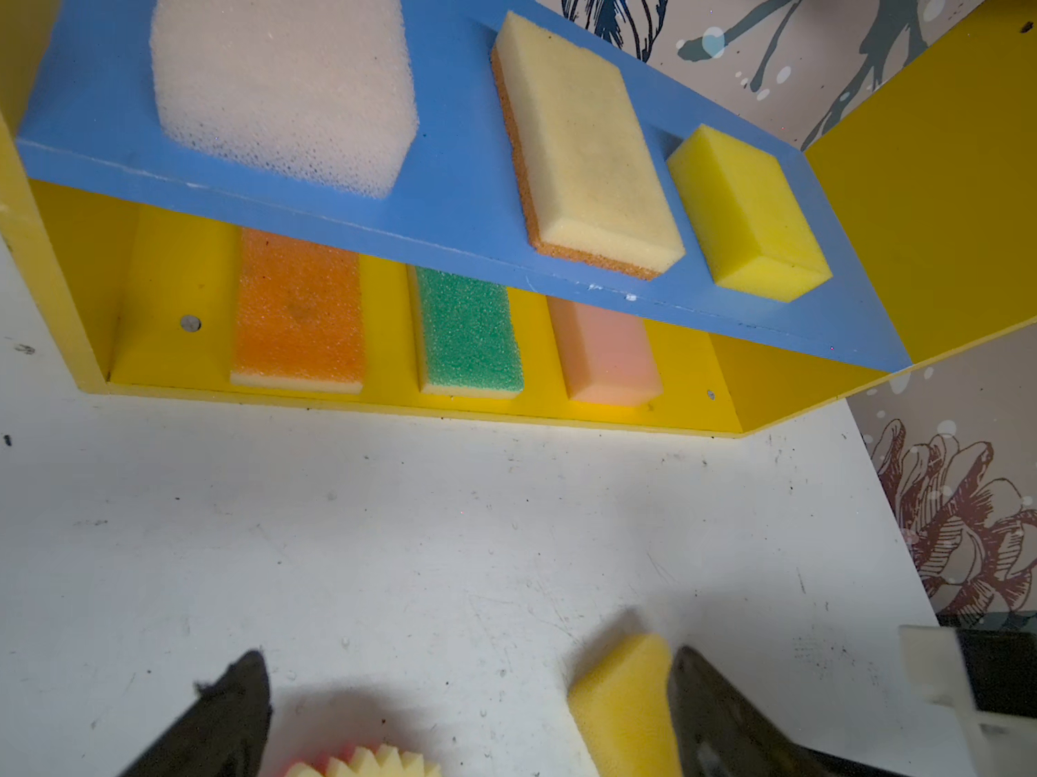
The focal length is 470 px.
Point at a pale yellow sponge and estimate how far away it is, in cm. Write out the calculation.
Location: (747, 219)
Endpoints: (701, 127), (785, 301)
Apparent size = √((785 − 701)² + (301 − 127)²) = 193 px
Real size ≈ 10.3 cm
Distance = focal length × real size ÷ apparent size = 470 × 10.3 ÷ 193 = 25.1 cm
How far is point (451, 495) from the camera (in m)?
0.29
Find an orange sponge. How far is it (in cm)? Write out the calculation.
Location: (297, 311)
Endpoints: (237, 306), (361, 317)
Apparent size = √((361 − 237)² + (317 − 306)²) = 124 px
Real size ≈ 6.5 cm
Distance = focal length × real size ÷ apparent size = 470 × 6.5 ÷ 124 = 24.6 cm
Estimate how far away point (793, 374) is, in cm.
40.6
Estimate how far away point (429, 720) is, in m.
0.24
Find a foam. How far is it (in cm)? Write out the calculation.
Location: (283, 81)
Endpoints: (156, 98), (414, 98)
Apparent size = 414 − 156 = 258 px
Real size ≈ 7.3 cm
Distance = focal length × real size ÷ apparent size = 470 × 7.3 ÷ 258 = 13.3 cm
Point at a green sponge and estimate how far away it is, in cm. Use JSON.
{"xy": [462, 308], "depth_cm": 31.4}
